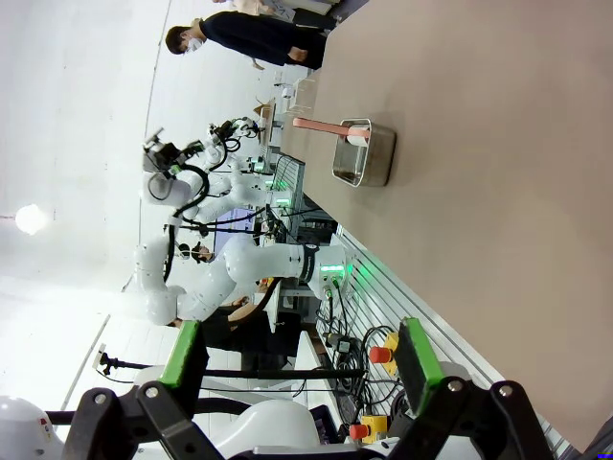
What is the distance between the camera and the point at (x=394, y=191)? No need to be exact. Reply in plain English.
Roughly 0.6 meters from the viewpoint.
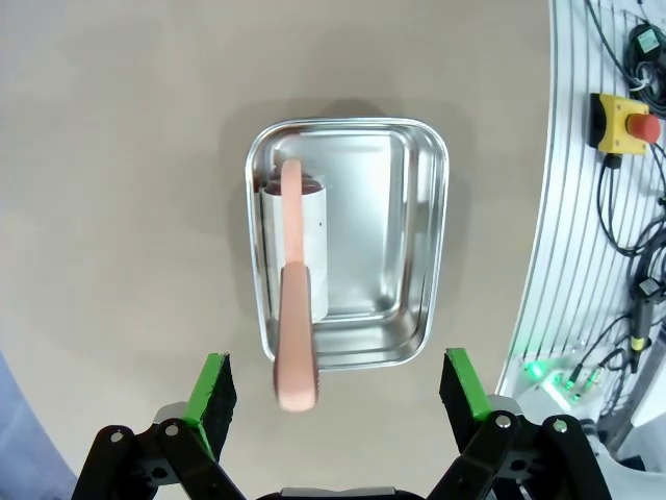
What is the distance between the camera and the pan at (x=427, y=240)? No need to be exact. Reply in plain English.
Roughly 0.3 meters from the viewpoint.
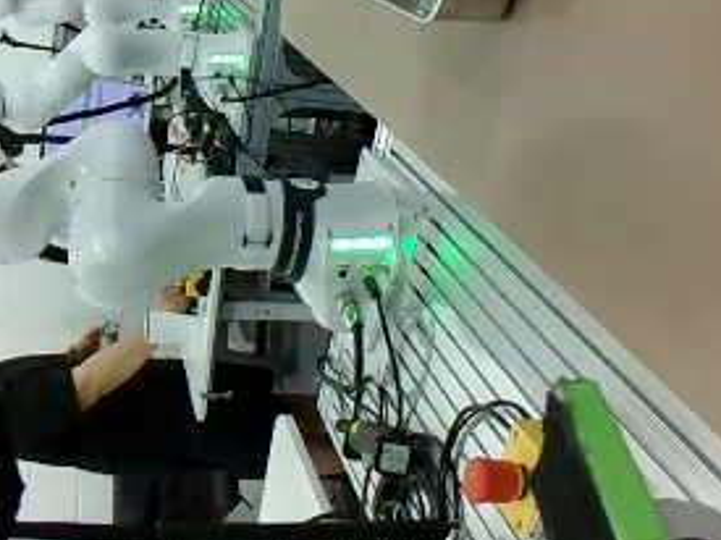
What is the distance between the camera and the point at (x=696, y=192)? No need to be exact. Reply in plain English.
Roughly 0.4 meters from the viewpoint.
